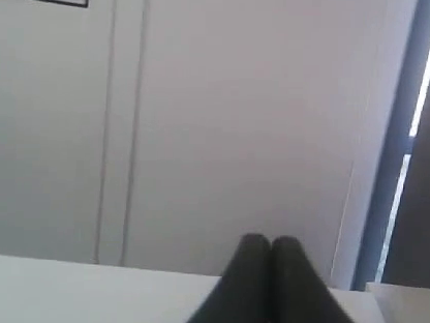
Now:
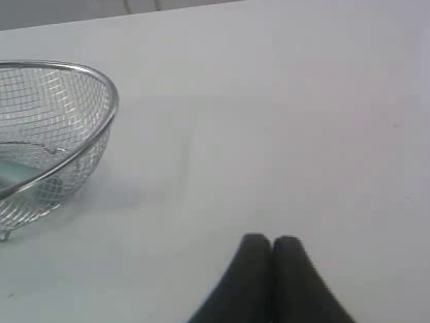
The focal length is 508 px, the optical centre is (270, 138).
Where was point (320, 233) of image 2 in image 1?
out of view
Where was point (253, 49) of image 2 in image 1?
out of view
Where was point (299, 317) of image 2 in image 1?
on the gripper
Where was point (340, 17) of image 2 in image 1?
hidden
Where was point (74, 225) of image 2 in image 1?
out of view
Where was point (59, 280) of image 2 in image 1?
out of view
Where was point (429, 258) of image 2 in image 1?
out of view
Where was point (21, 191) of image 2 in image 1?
out of view
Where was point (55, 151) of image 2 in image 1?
out of view
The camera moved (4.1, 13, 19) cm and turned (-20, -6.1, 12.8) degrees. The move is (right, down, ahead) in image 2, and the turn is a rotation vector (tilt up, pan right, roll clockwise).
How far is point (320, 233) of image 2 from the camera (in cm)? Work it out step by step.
Same point in image 1: out of view, so can't triangulate
Depth ≈ 34.5 cm
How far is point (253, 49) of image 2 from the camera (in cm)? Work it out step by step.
Same point in image 1: out of view, so can't triangulate
Depth ≈ 58.8 cm
